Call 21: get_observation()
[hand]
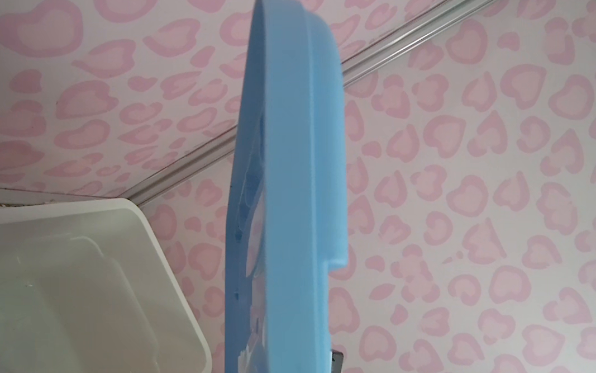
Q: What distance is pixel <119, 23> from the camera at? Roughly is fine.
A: The camera is 16 in from pixel <119, 23>.
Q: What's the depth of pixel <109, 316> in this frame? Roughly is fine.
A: 19 in, roughly.
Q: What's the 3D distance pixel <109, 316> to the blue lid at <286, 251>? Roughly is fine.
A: I'd say 20 in.
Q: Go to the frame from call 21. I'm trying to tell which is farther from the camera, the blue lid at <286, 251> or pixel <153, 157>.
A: Pixel <153, 157> is the more distant one.
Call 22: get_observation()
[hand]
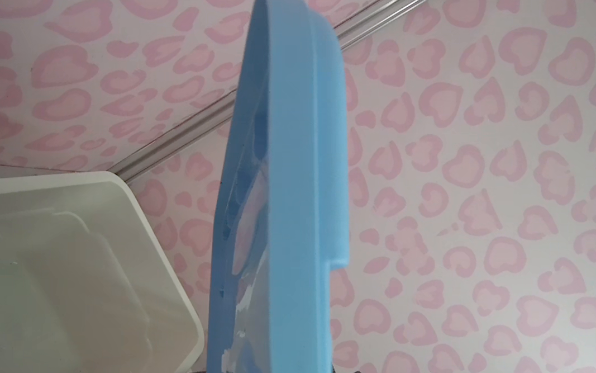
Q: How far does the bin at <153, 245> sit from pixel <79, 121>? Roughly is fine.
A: Roughly 9 in in a straight line.
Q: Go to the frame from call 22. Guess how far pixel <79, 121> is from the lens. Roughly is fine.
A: That's 22 in.
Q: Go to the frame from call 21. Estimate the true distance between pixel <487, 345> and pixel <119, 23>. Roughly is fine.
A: Looks like 29 in.
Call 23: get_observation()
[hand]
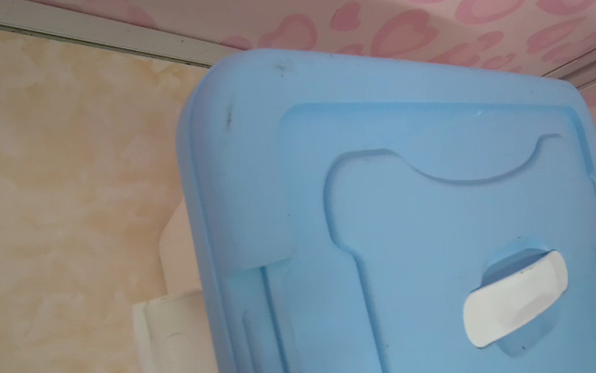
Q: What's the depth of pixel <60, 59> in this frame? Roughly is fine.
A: The camera is 11 in from pixel <60, 59>.
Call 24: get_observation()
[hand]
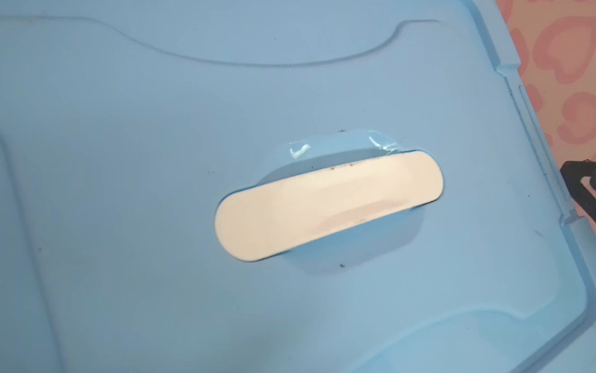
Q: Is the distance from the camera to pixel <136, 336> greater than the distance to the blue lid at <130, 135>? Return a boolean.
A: false
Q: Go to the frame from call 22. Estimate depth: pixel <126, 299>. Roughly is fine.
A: About 19 in.
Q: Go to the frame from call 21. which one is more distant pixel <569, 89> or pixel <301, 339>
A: Pixel <569, 89> is the farther one.
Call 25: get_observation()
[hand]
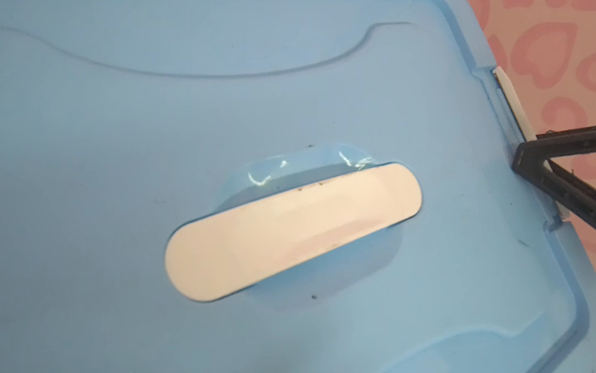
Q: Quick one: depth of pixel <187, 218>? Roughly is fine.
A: That's 5 in.
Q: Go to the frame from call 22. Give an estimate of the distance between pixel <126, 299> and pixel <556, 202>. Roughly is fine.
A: Just about 28 in.
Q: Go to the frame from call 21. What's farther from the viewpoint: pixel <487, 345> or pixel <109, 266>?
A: It would be pixel <487, 345>.
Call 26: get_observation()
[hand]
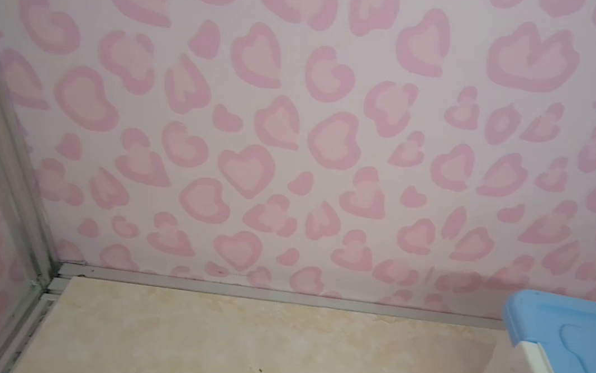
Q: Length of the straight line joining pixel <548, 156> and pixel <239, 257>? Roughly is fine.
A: That's roughly 18 in.
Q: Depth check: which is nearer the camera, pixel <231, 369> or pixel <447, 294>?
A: It's pixel <231, 369>.
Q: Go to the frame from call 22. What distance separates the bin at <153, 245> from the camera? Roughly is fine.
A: 19 in or so.
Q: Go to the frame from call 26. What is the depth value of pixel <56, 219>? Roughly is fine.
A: That's 22 in.
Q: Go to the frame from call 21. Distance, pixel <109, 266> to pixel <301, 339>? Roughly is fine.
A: The distance is about 19 in.
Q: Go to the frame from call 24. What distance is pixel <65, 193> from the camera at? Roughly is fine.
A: About 4 in from the camera.
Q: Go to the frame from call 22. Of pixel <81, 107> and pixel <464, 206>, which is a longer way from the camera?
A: Pixel <464, 206>, it's more distant.
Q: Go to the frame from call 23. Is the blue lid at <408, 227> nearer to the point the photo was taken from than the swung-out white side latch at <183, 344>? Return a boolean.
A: false
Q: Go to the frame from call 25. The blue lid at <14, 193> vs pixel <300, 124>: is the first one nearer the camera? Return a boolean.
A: true
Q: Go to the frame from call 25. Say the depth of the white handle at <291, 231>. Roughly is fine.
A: The depth is 5 in.
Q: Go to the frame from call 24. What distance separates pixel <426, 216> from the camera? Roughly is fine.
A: Close to 7 in.
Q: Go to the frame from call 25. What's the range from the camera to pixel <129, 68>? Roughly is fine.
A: 5 in.
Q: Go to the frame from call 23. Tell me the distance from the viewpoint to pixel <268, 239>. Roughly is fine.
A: I'd say 5 in.
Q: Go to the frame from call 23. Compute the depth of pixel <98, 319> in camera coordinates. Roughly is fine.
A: Somewhere near 10 in.
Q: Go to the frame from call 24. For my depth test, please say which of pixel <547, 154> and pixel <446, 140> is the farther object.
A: Pixel <547, 154> is further away.
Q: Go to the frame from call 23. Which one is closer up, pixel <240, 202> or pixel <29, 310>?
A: The closer one is pixel <240, 202>.
